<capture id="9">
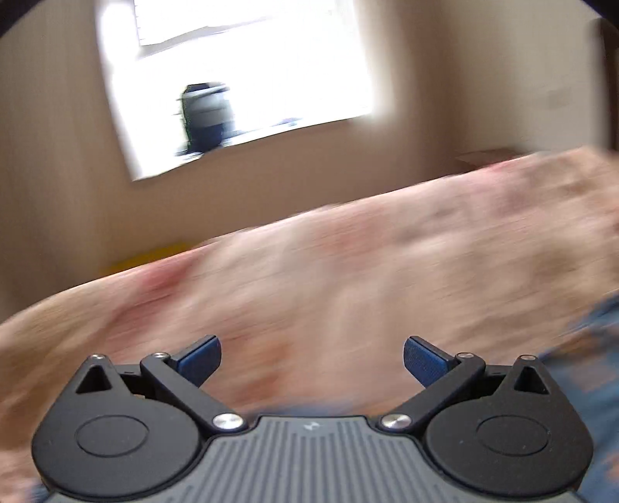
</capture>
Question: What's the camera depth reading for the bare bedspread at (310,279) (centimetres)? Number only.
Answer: 31.5

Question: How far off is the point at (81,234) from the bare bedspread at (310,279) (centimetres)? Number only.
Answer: 154.8

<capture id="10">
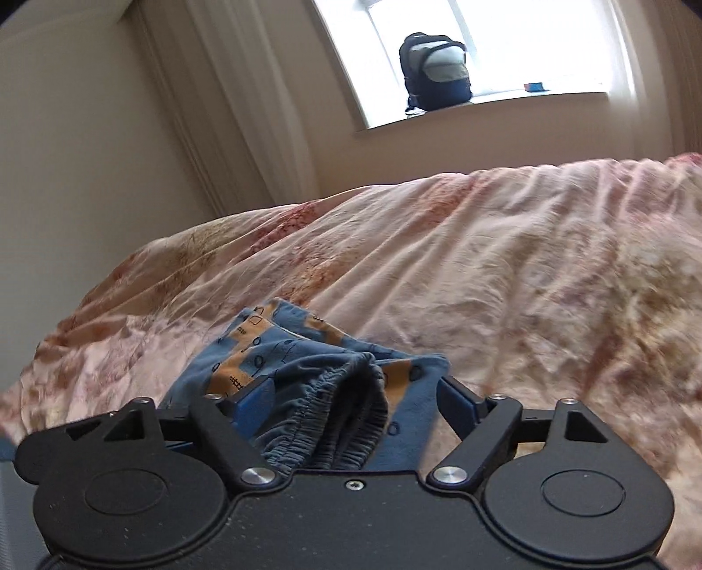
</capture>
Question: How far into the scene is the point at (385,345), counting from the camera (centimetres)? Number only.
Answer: 25.1

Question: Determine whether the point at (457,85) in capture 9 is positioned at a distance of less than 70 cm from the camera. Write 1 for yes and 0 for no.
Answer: 0

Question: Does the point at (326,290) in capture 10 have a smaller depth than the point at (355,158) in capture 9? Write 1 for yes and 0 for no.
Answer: 1

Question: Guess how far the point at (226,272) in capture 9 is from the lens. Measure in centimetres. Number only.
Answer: 34.1

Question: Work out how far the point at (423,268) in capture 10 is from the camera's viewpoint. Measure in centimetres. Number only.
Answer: 29.7

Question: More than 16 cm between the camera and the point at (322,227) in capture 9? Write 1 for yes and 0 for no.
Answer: 1

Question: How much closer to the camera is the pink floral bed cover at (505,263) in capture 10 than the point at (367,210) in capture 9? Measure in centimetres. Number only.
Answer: 14.4

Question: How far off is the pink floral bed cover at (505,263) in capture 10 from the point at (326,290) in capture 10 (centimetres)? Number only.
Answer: 17.6

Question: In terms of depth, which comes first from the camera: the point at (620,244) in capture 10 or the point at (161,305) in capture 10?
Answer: point at (620,244) in capture 10

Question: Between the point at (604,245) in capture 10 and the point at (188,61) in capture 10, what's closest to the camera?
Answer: point at (604,245) in capture 10

